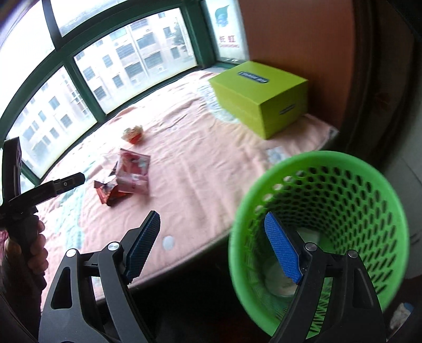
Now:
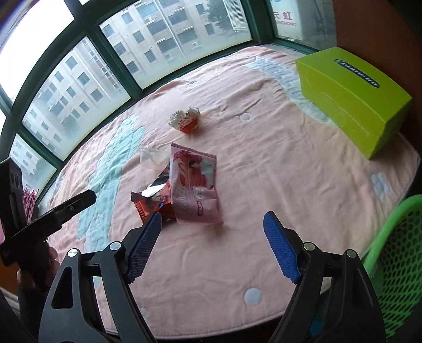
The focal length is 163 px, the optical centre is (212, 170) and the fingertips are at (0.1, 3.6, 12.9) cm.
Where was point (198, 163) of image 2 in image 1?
[137, 159]
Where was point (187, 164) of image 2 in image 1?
[128, 160]
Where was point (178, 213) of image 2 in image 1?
[119, 186]
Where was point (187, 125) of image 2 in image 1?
[133, 138]
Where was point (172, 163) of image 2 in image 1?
[119, 159]
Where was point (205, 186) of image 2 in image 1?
[140, 173]
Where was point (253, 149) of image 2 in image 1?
[174, 148]
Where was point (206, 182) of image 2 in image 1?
[141, 171]
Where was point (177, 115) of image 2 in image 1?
[127, 131]
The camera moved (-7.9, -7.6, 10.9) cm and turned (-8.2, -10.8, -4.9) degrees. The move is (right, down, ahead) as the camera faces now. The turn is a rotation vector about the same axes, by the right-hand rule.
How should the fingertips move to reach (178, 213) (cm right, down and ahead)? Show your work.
Match in image 1: (119, 186)
Lens distortion: noticeable, but triangulation still works here
Corrected for the turn = (119, 186) rotated by (8.2, 10.8, 4.9) degrees = (156, 156)
Parallax in y = 156 - 213 = -57 px
Pixels from centre = 156 - 170 = -14 px
Depth = (focal length * move down - pixels from centre * move ahead) / parallax = (163 * (-7.6) - (-14) * 10.9) / (-57) = (-1238.8 - (-152.6)) / (-57) = -1086.2 / (-57) = 19.1 cm
Right of the camera ~ -4.2 cm
Down from the camera ~ 5.2 cm
From the fingertips = (right, down, depth) - fingertips = (-4.2, 5.2, 19.1) - (0.1, 3.6, 12.9) = (-4.3, 1.6, 6.2) cm
Between the fingers? no
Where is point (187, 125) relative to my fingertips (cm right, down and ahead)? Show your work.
Match in image 1: (133, 138)
Lens distortion: too large to triangulate
Depth by eye ~ 31.6 cm
Right of the camera ~ -4.9 cm
Down from the camera ~ -8.9 cm
From the fingertips = (right, down, depth) - fingertips = (-4.9, -8.9, 31.6) - (0.1, 3.6, 12.9) = (-5.0, -12.5, 18.7) cm
Between the fingers? no
